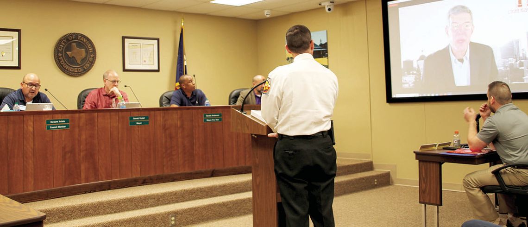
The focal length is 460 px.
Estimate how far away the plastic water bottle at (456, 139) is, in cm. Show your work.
Edge pixels: (458, 130), (455, 147)
Actual size ≈ 15.9 cm
Size in pixels = √((458 − 455)² + (147 − 130)²) = 17 px
Depth = focal length × actual size / size in pixels = 460 × 15.9 / 17 = 430.2 cm
